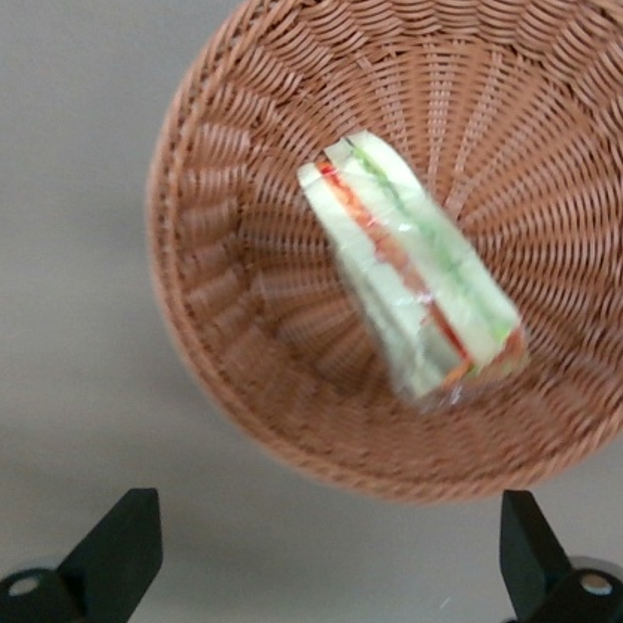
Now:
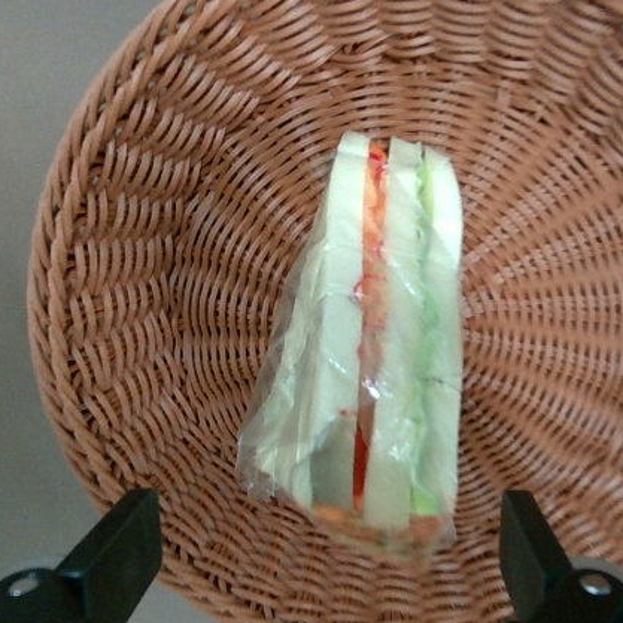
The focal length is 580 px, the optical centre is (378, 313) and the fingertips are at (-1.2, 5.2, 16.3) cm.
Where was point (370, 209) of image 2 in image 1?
[348, 204]
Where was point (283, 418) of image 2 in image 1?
[403, 353]
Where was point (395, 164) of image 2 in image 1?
[340, 164]
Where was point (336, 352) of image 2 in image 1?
[394, 296]
